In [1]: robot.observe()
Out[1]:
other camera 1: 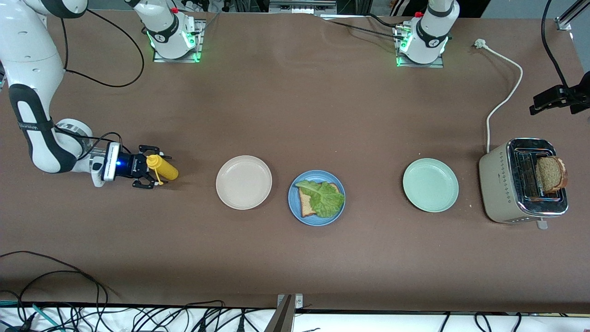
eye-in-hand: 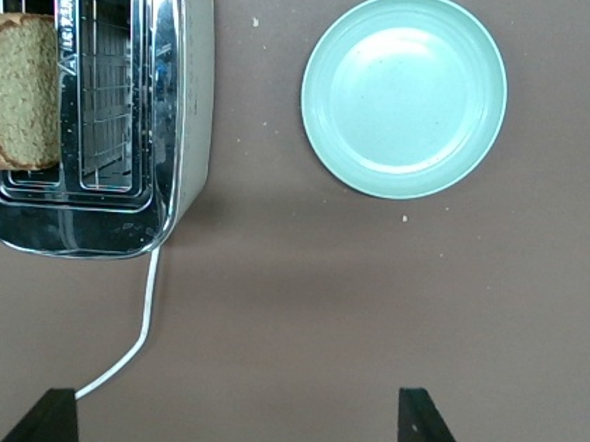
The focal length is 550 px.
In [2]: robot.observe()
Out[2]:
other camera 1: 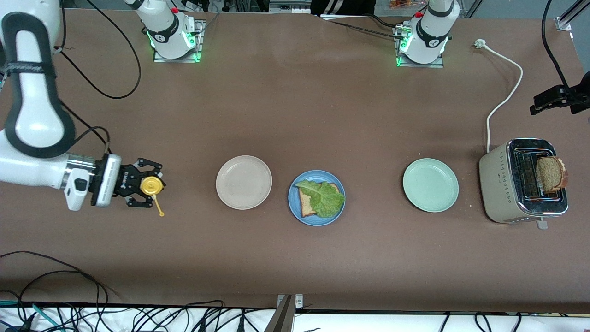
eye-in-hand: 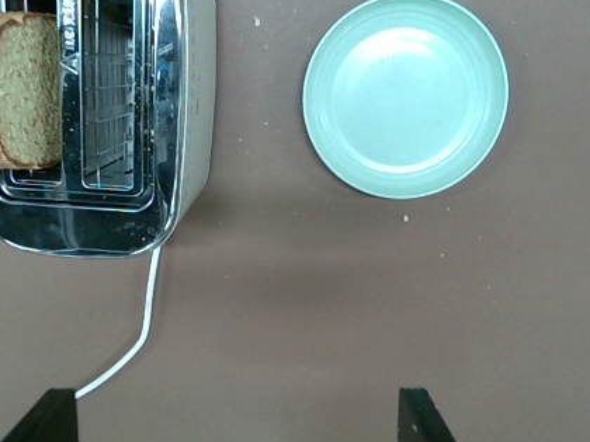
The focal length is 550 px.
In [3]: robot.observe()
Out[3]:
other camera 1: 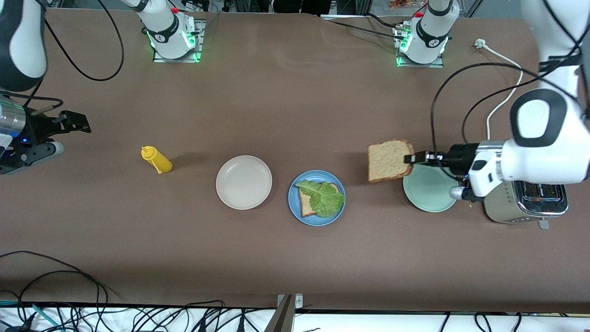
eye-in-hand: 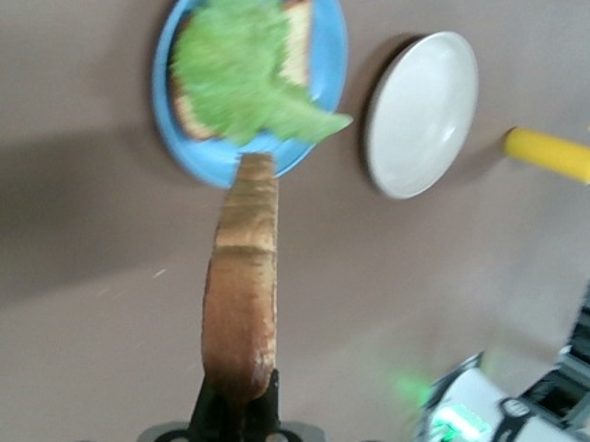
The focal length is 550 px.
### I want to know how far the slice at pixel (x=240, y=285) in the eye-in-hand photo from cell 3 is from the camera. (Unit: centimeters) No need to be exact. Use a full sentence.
In camera coordinates, the slice at pixel (x=240, y=285) in the eye-in-hand photo from cell 3 has a depth of 14 cm.

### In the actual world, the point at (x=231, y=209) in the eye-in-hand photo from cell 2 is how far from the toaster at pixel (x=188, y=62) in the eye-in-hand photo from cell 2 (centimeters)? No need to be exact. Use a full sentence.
The toaster at pixel (x=188, y=62) in the eye-in-hand photo from cell 2 lies at a distance from the point at (x=231, y=209) in the eye-in-hand photo from cell 2 of about 23 cm.

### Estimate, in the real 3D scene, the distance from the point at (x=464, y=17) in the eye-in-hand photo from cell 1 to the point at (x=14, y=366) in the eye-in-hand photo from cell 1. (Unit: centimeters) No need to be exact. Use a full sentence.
In the real scene, the point at (x=464, y=17) in the eye-in-hand photo from cell 1 and the point at (x=14, y=366) in the eye-in-hand photo from cell 1 are separated by 61 cm, point to point.

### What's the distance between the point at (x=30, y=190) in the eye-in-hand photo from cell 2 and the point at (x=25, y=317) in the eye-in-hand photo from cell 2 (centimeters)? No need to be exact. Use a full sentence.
Going straight from the point at (x=30, y=190) in the eye-in-hand photo from cell 2 to the point at (x=25, y=317) in the eye-in-hand photo from cell 2 covers 29 cm.

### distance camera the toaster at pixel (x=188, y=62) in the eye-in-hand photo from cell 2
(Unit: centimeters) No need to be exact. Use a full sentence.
Seen from the camera, the toaster at pixel (x=188, y=62) in the eye-in-hand photo from cell 2 lies at a depth of 37 cm.

